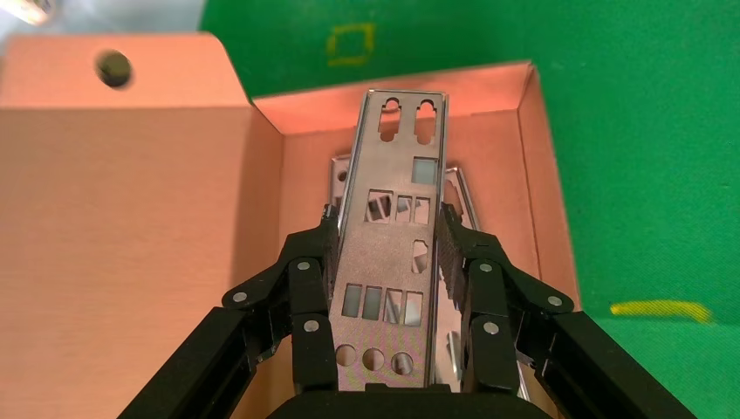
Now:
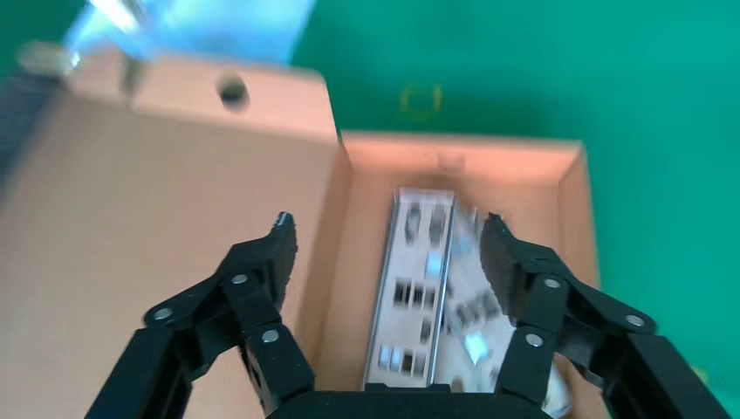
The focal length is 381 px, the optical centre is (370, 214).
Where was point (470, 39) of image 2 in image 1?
out of view
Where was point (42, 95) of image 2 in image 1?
out of view
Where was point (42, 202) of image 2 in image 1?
out of view
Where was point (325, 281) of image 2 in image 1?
hidden
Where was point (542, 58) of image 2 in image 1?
out of view
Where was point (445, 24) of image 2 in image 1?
out of view
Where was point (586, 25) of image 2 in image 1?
out of view
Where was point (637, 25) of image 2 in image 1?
out of view
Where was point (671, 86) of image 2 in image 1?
out of view
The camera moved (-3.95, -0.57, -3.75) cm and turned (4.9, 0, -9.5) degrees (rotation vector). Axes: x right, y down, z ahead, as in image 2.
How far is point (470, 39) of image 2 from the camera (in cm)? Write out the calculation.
In image 1: out of view, so can't triangulate
Depth ≈ 35.0 cm
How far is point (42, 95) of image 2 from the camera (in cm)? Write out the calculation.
In image 1: out of view, so can't triangulate
Depth ≈ 50.5 cm
